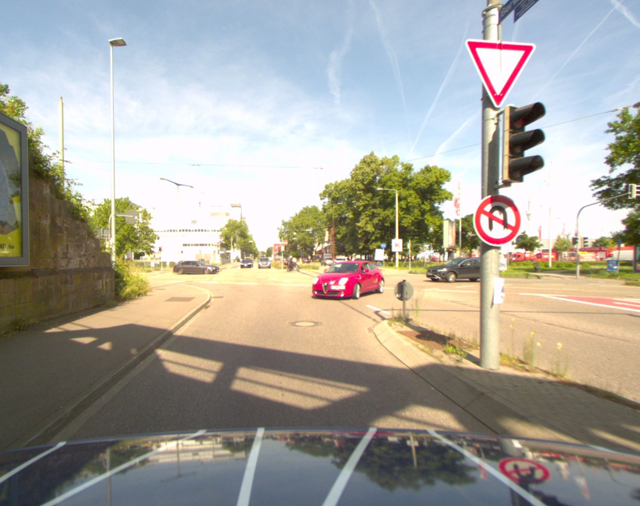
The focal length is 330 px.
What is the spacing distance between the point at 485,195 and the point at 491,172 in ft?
8.43

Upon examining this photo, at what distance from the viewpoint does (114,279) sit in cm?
1057

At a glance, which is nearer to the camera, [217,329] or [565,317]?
[217,329]

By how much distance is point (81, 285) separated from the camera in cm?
808

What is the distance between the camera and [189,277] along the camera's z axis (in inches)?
1093

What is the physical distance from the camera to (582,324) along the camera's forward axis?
9.34 m

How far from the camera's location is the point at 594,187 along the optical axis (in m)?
29.9

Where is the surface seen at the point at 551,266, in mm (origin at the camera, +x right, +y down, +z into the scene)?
(25252, 1651, 42719)

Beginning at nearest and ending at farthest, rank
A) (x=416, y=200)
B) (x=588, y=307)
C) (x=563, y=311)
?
(x=563, y=311), (x=588, y=307), (x=416, y=200)

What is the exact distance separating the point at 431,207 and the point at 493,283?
42626 millimetres

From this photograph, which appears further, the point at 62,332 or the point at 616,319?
the point at 616,319

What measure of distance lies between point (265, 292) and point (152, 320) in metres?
8.10

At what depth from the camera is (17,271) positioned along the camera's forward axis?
17.7 ft

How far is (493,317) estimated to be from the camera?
10066 millimetres

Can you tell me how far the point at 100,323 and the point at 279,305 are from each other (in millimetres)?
5749

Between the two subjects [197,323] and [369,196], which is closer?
[197,323]

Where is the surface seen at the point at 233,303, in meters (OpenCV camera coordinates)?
(-3.29, 1.88, 11.84)

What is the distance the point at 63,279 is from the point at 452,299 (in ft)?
43.7

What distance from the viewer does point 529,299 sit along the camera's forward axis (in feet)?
46.5

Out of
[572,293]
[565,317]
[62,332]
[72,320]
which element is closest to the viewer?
[62,332]

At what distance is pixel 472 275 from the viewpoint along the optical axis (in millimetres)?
22128

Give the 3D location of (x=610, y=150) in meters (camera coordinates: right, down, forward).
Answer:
(22.26, -8.00, 31.01)

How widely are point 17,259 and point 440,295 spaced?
14491 mm
